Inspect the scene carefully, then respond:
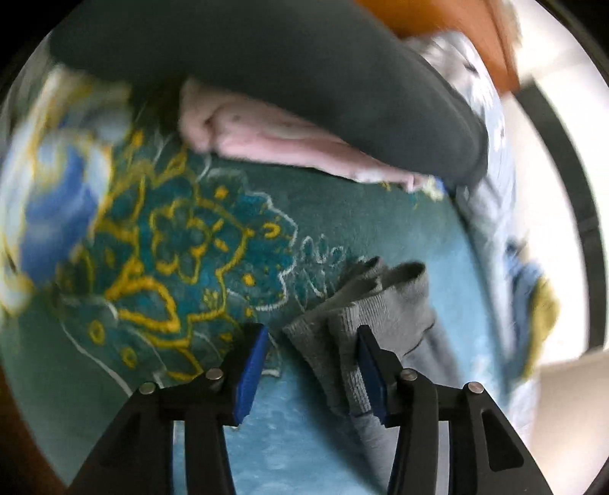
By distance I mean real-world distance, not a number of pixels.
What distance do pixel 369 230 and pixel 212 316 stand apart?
127 millimetres

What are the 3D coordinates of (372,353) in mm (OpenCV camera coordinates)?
(28, 38, 94)

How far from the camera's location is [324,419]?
0.120m

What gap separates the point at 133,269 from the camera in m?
0.089

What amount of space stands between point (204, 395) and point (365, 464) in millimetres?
140

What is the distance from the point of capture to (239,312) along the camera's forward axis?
0.376 feet

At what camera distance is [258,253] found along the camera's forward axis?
127mm

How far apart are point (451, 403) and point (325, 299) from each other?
3.69 inches

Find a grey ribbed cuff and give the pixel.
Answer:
[381,305]

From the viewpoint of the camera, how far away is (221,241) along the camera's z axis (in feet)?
0.384

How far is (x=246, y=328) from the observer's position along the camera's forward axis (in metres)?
0.113

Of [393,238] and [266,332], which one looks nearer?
[266,332]

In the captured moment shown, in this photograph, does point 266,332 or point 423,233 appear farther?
point 423,233

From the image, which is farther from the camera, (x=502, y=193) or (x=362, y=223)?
(x=502, y=193)

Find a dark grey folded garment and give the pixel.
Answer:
(286, 69)

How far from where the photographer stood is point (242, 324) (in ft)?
0.374

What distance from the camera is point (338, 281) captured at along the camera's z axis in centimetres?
14.9

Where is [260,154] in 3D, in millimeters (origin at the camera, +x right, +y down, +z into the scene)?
(-29, -68, 128)

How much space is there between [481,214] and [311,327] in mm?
394
